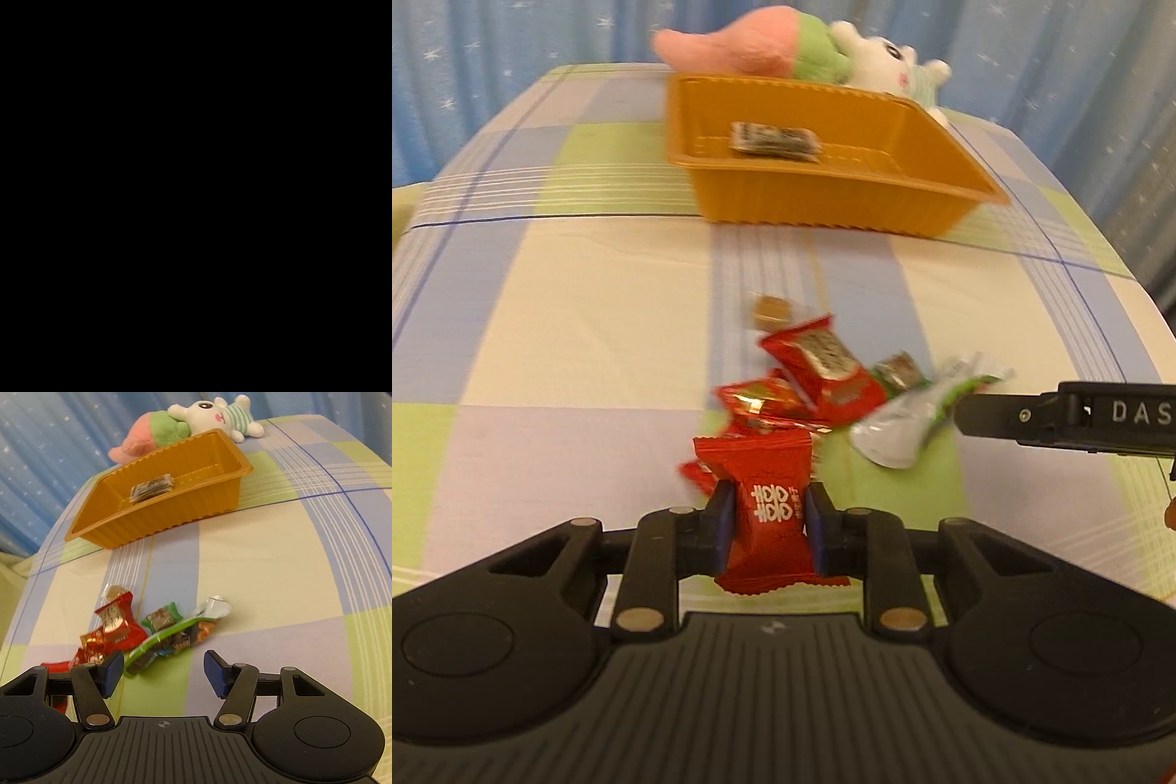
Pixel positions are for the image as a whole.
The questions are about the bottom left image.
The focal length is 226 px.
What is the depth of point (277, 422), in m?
0.385
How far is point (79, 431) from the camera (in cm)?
56.4
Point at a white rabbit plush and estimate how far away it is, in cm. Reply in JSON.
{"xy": [221, 414], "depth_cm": 34.0}
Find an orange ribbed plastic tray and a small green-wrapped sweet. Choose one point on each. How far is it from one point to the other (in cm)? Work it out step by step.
Orange ribbed plastic tray: at (164, 518), depth ~ 29.0 cm
Small green-wrapped sweet: at (162, 618), depth ~ 22.7 cm
Gap across the image ~ 12.8 cm
Depth gap = 29.0 - 22.7 = 6.3 cm
Distance = sqrt(gap across the image**2 + depth gap**2) = sqrt(12.8**2 + 6.3**2) = 14.3 cm
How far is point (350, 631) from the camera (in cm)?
14.5
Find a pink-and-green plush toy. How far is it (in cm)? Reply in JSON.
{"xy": [152, 437], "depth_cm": 38.1}
